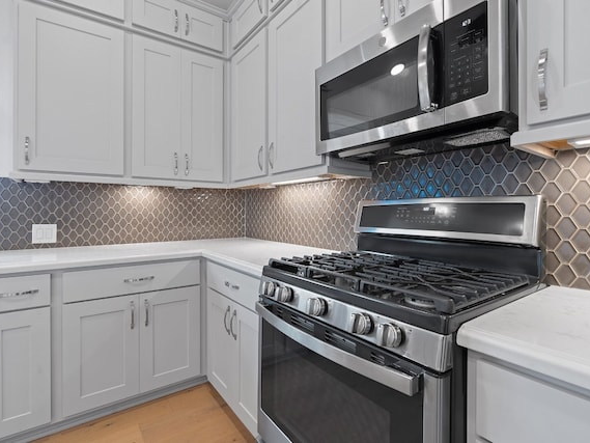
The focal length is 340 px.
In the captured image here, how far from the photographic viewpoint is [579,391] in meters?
0.64

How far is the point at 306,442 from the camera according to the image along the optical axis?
3.89 feet

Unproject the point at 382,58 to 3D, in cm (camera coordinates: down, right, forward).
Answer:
(-64, 34, 134)

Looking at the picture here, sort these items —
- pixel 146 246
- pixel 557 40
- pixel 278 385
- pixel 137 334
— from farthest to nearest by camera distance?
pixel 146 246 → pixel 137 334 → pixel 278 385 → pixel 557 40

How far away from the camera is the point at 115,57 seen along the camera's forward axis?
2.12m

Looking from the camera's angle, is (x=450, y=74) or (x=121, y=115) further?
(x=121, y=115)

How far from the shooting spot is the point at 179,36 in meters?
2.36

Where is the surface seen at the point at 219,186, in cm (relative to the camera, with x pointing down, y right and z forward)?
(-27, -58, 256)

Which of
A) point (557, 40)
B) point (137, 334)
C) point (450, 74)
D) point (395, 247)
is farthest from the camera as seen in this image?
point (137, 334)

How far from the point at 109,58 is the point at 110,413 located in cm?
214

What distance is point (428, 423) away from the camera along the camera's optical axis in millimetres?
799

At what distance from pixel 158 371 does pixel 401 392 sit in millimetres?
1702

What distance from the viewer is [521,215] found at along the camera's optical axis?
118 cm

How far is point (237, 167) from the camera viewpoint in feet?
8.02

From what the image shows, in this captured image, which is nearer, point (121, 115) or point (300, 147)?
point (300, 147)

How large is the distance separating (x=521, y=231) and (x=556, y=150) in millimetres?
300

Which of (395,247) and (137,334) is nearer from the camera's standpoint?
(395,247)

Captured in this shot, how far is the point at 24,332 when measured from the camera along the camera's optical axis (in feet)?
5.39

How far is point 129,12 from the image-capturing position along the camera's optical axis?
214 cm

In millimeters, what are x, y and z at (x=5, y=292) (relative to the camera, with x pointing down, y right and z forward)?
(338, -1388, 1587)

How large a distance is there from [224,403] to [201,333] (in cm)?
44

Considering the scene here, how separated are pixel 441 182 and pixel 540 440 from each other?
1041 mm

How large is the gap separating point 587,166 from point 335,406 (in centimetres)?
112
